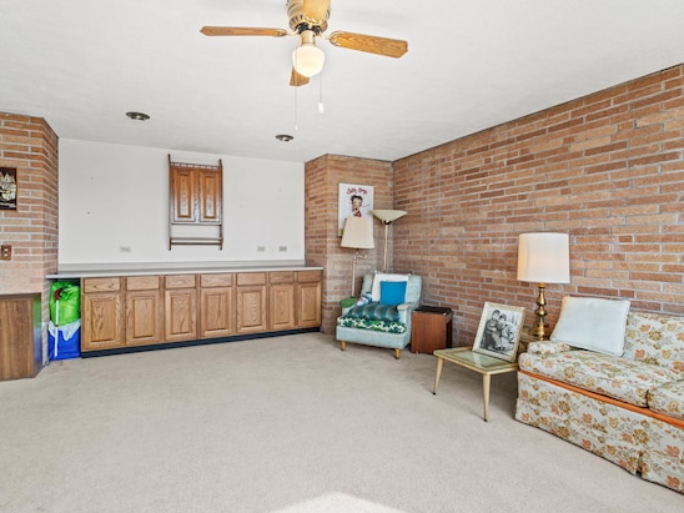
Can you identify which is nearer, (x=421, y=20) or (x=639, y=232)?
(x=421, y=20)

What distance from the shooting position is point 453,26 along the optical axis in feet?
7.38

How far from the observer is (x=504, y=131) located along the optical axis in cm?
398

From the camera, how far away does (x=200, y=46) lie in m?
2.40

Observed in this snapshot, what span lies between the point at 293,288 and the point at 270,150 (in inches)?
72.3

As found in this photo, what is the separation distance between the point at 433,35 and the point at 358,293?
12.0 feet

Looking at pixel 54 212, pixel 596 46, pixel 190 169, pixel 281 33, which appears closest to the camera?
pixel 281 33

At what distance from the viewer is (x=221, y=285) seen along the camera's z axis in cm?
472

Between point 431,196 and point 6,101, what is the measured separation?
4.40 metres

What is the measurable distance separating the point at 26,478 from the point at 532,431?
299cm

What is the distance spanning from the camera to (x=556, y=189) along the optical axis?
11.5 ft

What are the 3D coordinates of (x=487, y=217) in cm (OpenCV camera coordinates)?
(153, -41, 418)

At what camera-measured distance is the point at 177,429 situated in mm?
2515

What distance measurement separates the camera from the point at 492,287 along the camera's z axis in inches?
161

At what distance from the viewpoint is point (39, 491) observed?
1854 mm

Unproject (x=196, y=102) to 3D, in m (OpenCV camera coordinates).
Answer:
(-1.27, -1.34, 3.33)

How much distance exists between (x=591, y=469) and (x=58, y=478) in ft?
9.40

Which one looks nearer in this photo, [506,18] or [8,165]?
[506,18]

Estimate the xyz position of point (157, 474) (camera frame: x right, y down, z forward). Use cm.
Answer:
(-98, 116, 202)

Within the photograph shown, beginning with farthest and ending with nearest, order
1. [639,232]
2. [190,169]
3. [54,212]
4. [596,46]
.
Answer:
[190,169] → [54,212] → [639,232] → [596,46]

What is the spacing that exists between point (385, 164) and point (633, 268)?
3337 millimetres

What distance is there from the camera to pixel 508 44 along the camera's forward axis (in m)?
2.45
